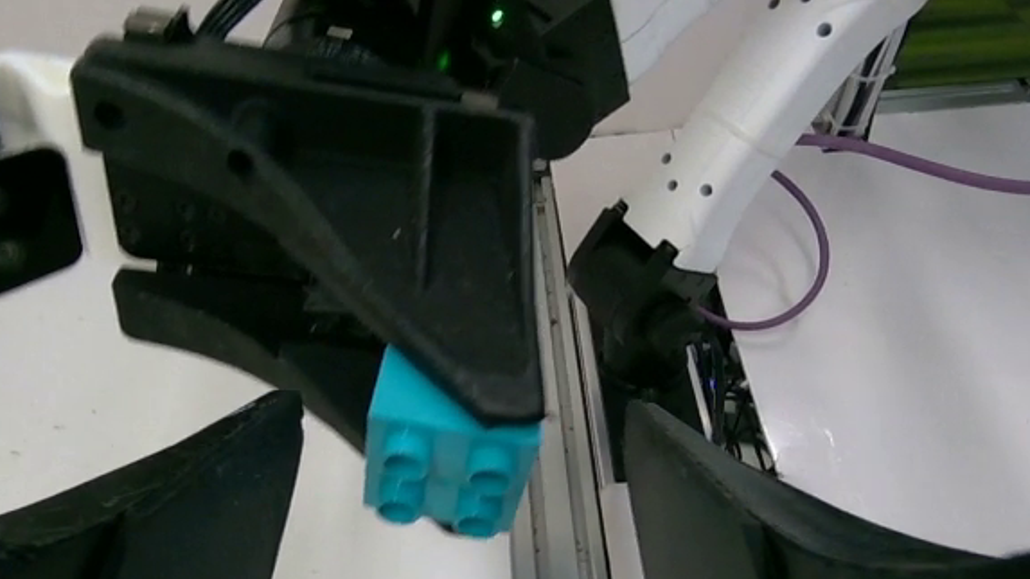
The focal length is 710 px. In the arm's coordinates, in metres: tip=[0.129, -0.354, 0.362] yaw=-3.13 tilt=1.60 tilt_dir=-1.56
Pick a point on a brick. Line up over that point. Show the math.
Brick: at (452, 452)
Spot straight below the gripper: (458, 416)
Offset right in the picture ≈ 0.001 m
Offset up in the picture ≈ -0.017 m
Picture right, in the arm's axes = (cos(yaw), sin(yaw)) = (cos(-3.13), sin(-3.13)) = (-1.000, -0.012)
Picture up, in the arm's axes = (-sin(yaw), cos(yaw)) = (0.012, -1.000)
Move = offset right × picture right + offset up × picture up = 0.001 × (-1.000, -0.012) + (-0.017) × (0.012, -1.000) = (-0.001, 0.017) m
New position = tip + move = (0.129, -0.354) + (-0.001, 0.017) = (0.128, -0.337) m
Distance to move = √((-0.001)² + 0.017²) = 0.017 m
Already lined up (within 0.02 m)? 0.017 < 0.02, so yes
